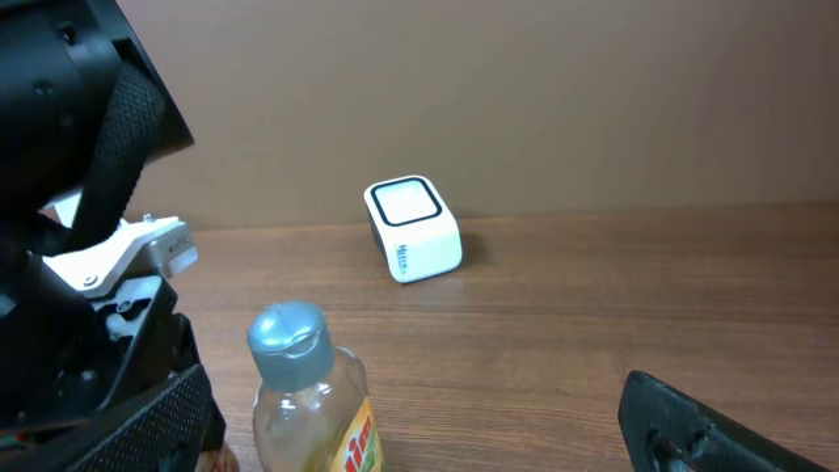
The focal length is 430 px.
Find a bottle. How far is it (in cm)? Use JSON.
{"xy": [316, 434], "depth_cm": 17.5}
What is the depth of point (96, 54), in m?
0.113
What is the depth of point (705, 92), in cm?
50.3
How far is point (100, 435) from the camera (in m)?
0.064
